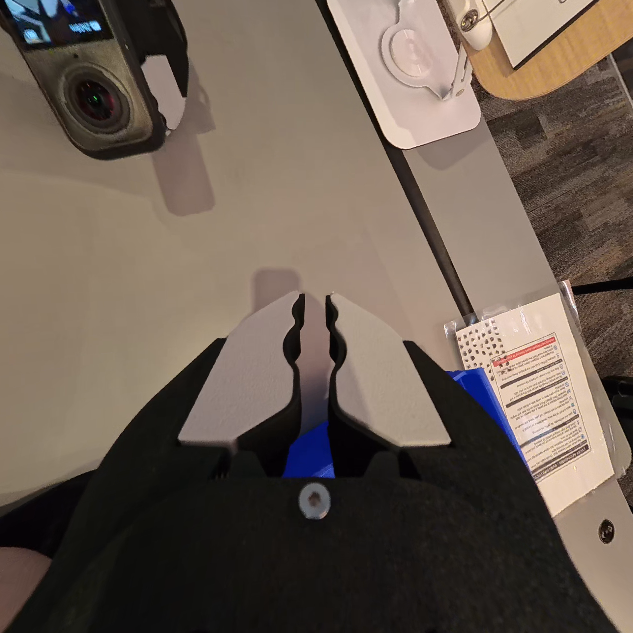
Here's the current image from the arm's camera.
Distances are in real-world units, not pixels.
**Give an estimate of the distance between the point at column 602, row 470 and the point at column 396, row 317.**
39.3 cm

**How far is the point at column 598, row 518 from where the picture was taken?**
41.5 cm

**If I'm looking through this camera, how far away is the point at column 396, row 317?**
32.6 cm

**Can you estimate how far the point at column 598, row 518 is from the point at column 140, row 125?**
72.5 cm

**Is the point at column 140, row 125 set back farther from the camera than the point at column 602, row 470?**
no

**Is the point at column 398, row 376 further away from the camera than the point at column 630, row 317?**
no

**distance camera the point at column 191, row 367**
8.2 cm

